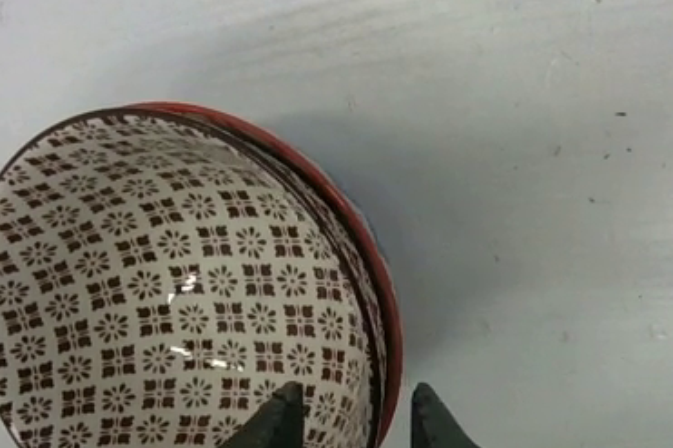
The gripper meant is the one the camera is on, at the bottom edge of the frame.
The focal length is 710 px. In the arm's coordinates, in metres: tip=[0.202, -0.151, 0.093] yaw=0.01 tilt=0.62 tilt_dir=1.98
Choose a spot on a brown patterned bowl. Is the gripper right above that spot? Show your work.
Brown patterned bowl: at (162, 271)
Where the gripper would land: (363, 419)
Error right in the image: about -0.080 m
Error up in the image: about 0.019 m
Image right, in the arm's axes = (cos(yaw), sin(yaw)) = (cos(0.01), sin(0.01)) = (1.000, 0.010)
Image up, in the arm's axes = (-sin(yaw), cos(yaw)) = (-0.010, 1.000)
Move = error right * image right + error up * image up = -0.080 * (1.000, 0.010) + 0.019 * (-0.010, 1.000) = (-0.080, 0.018) m
Goal = tip + move = (0.202, -0.151) + (-0.080, 0.018) = (0.122, -0.133) m
Distance to move = sqrt((-0.080)^2 + 0.018^2) = 0.082 m
Lined up (within 0.02 m)? 0.082 >= 0.02, so no
